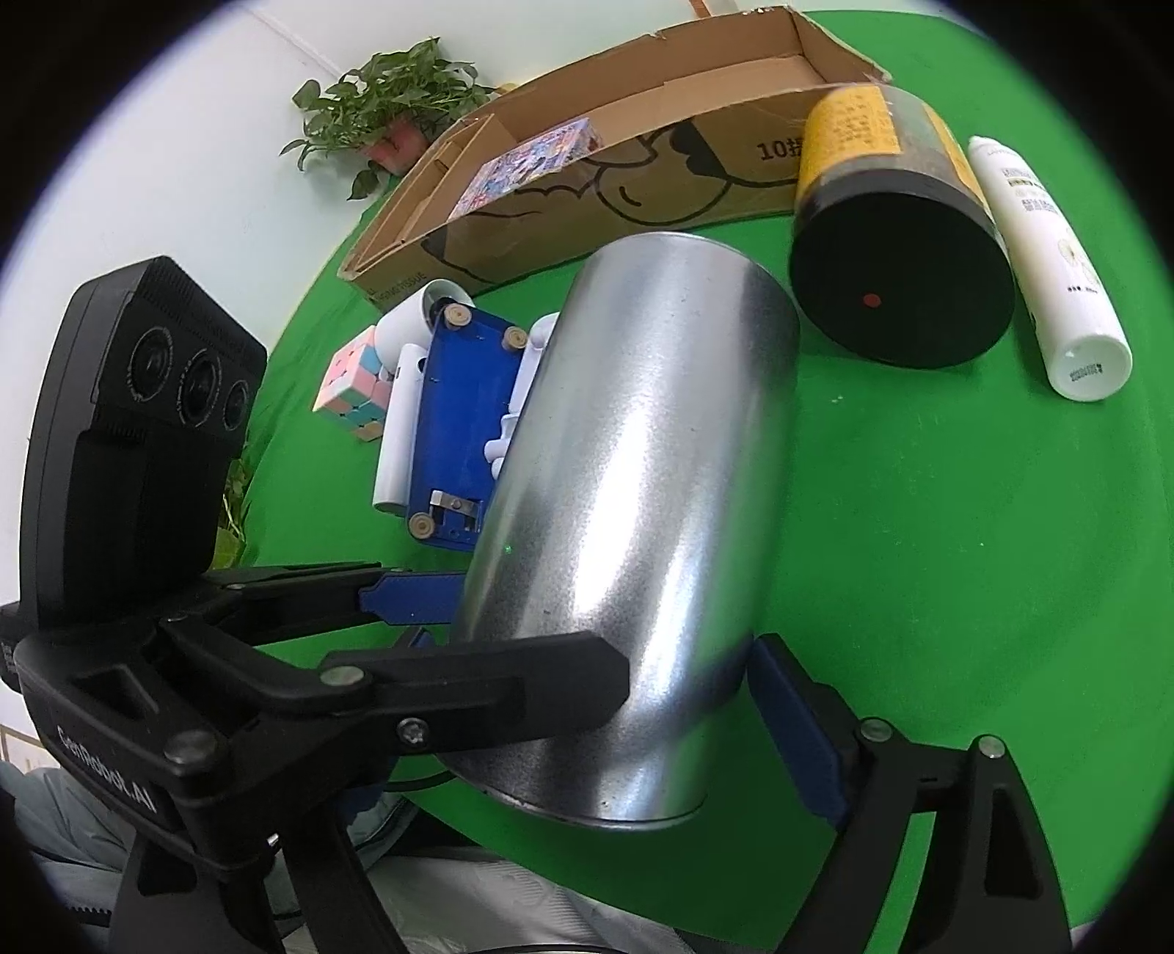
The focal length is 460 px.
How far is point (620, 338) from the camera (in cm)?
11.4
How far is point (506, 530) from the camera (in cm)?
10.9
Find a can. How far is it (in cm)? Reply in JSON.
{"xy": [899, 256], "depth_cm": 9.8}
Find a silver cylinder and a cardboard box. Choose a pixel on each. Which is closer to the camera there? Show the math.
Silver cylinder: at (629, 521), depth ≈ 9.9 cm
Cardboard box: at (711, 150), depth ≈ 16.2 cm
Comparison: 9.9 < 16.2
Closer: silver cylinder
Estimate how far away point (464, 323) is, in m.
0.223
